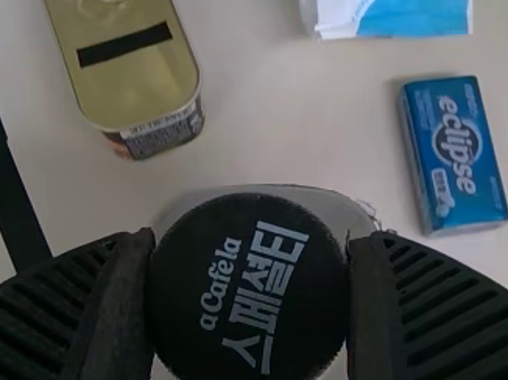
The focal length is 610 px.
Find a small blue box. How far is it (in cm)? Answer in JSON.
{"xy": [457, 156], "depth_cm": 29.9}
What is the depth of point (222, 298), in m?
0.106
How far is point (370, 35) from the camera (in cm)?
29.5
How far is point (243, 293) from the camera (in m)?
0.106
